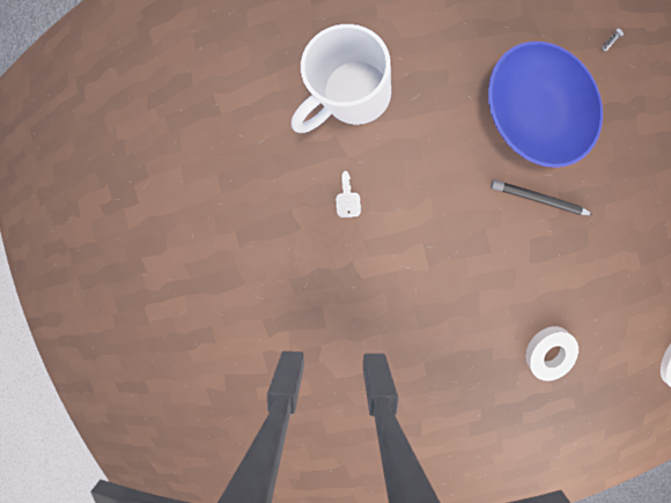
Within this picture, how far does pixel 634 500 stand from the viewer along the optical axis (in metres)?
1.19

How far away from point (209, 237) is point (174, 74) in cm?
21.9

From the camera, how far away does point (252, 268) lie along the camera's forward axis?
42.6 centimetres

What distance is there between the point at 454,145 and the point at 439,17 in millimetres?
150

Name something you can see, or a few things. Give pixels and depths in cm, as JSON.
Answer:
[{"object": "mug", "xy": [345, 76], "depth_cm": 36.0}, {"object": "pen", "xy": [538, 197], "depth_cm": 34.7}, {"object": "bowl", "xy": [545, 104], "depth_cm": 33.0}, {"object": "key", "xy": [347, 200], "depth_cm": 38.8}, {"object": "bolt", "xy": [612, 39], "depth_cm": 28.9}]

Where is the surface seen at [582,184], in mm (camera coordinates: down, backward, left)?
(-77, -344, -285)

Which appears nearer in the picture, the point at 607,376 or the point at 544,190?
the point at 544,190

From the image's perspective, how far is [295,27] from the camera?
14.14 inches

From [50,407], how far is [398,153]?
0.80 metres

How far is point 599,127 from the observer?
0.955ft

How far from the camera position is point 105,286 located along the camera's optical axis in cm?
47.3

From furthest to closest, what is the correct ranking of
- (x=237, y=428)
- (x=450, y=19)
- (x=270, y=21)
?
(x=237, y=428), (x=270, y=21), (x=450, y=19)

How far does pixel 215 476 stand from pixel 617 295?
2.233 ft

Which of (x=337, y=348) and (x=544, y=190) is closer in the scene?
(x=544, y=190)

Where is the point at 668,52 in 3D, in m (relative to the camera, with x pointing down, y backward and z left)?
(-0.265, -0.279, -0.443)

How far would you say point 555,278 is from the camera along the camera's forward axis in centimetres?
37.0

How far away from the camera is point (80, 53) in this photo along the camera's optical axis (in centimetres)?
40.6

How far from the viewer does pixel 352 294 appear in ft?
1.35
